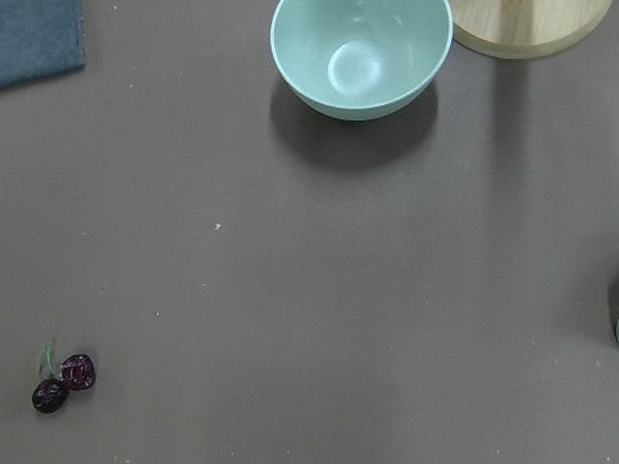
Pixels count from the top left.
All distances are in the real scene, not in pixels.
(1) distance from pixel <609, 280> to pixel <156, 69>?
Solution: 40.3 cm
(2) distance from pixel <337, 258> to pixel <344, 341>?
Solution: 6.4 cm
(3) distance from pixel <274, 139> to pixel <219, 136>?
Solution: 4.7 cm
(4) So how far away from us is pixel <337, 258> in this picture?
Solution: 46.0 cm
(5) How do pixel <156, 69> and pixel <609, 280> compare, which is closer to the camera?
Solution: pixel <609, 280>
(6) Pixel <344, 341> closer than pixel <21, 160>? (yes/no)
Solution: yes
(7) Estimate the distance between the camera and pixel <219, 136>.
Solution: 50.1 cm
